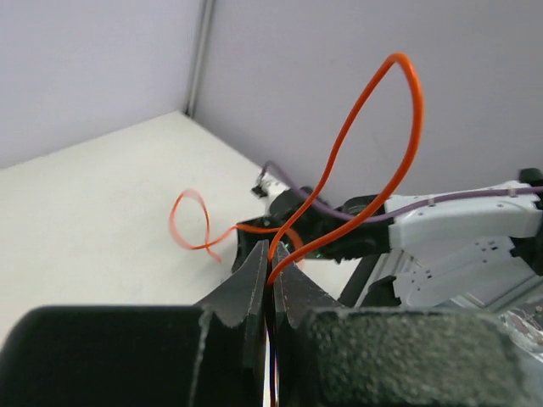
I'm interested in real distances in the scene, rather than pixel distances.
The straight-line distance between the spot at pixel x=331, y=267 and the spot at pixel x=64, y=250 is 54.4 centimetres.
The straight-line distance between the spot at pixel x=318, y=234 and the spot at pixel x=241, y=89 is 60.7 centimetres.
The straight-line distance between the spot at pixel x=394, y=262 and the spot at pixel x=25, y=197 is 83.4 centimetres.
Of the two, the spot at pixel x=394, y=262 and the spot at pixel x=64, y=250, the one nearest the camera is the spot at pixel x=64, y=250.
